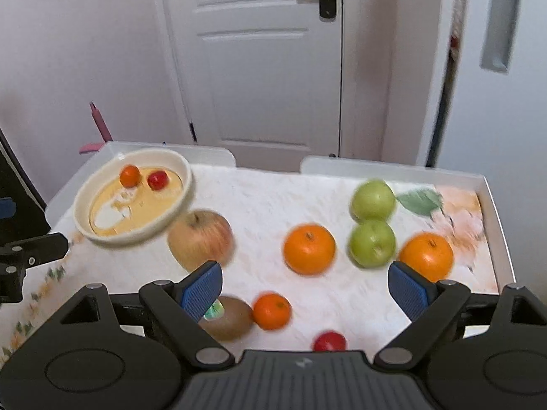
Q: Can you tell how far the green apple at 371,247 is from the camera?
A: I'd estimate 12.6 inches.
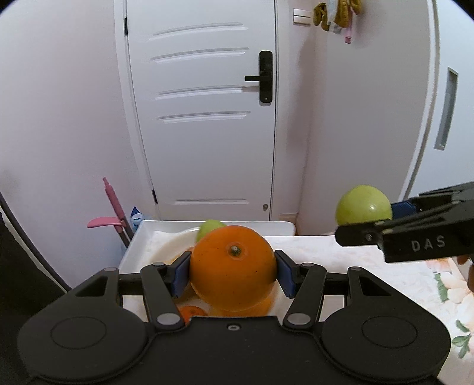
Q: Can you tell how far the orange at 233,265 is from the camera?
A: I'd estimate 4.6 inches.
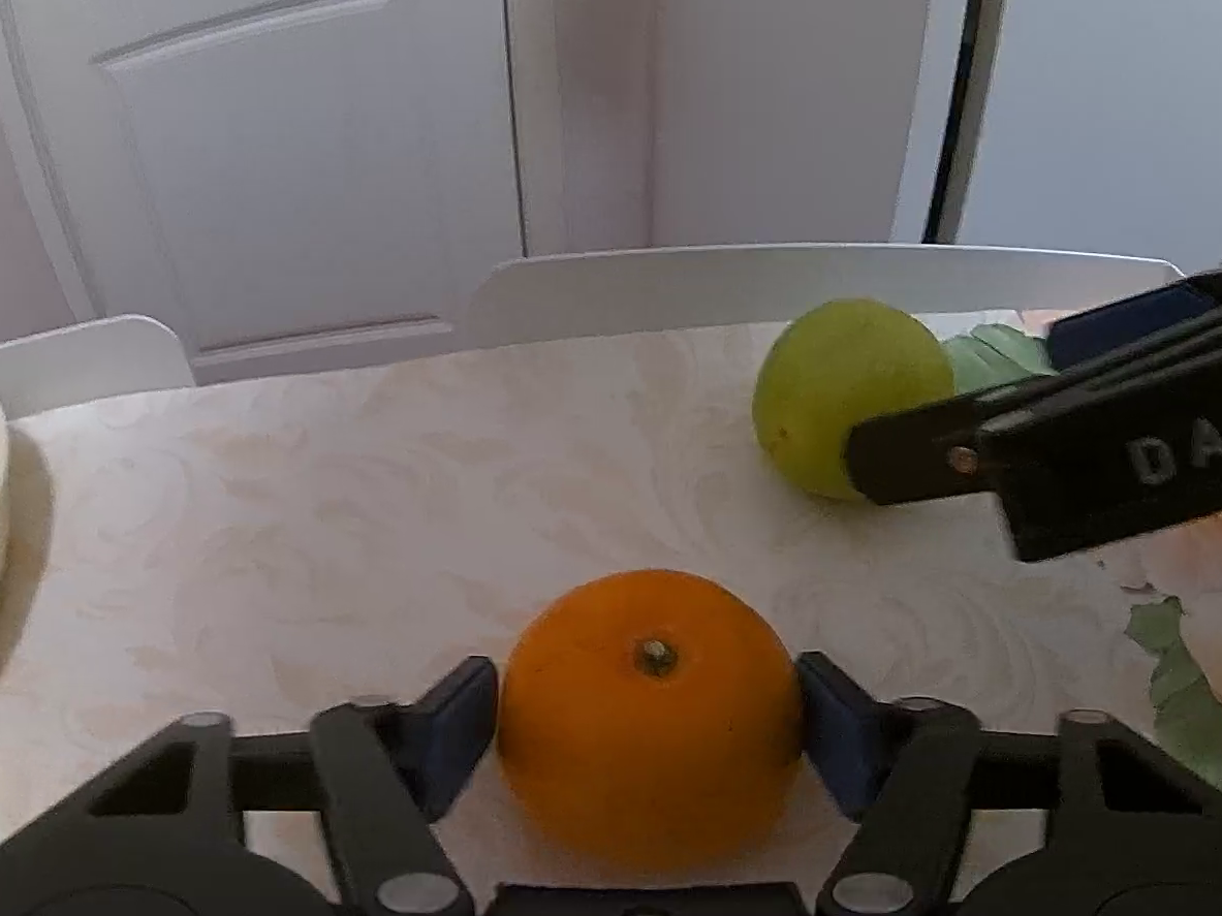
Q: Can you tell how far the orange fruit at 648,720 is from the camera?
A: I'd estimate 4.6 inches.
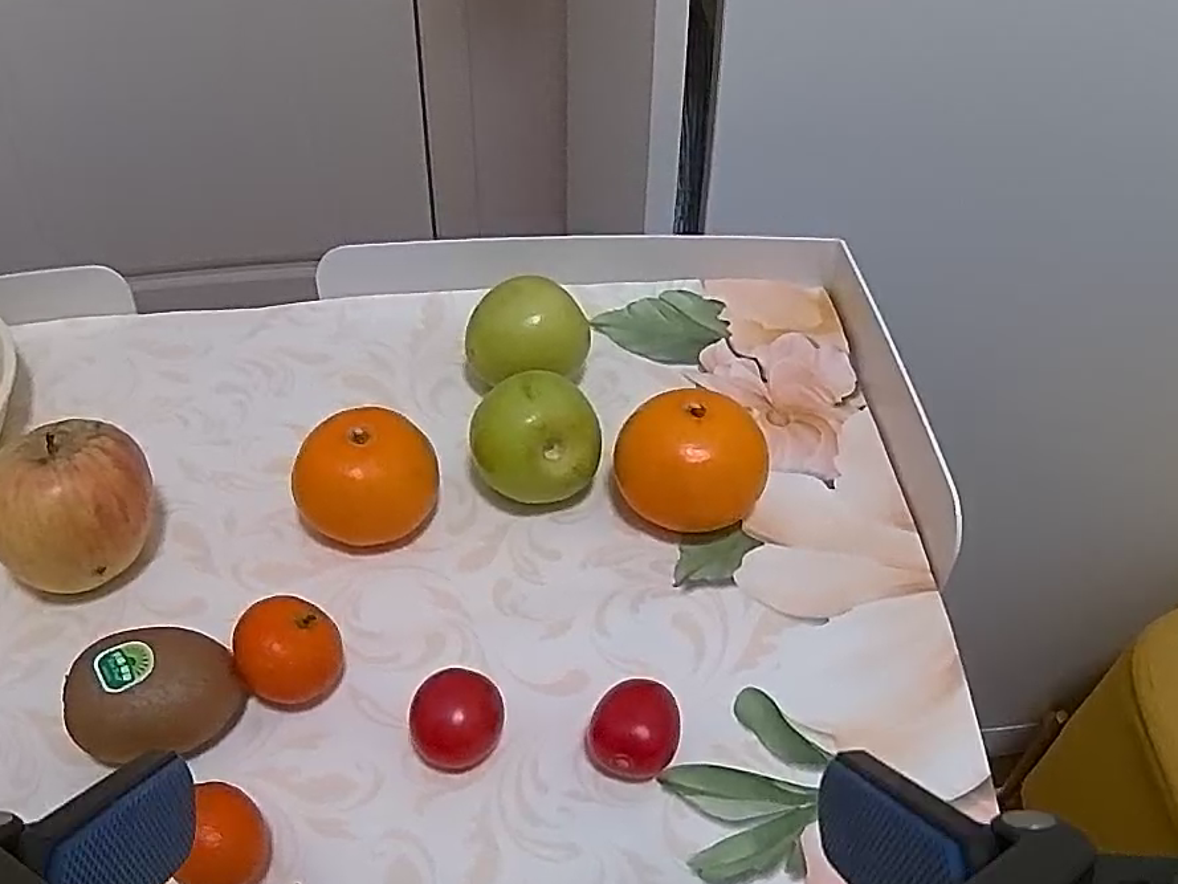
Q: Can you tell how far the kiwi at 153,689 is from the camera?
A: I'd estimate 12.4 inches.
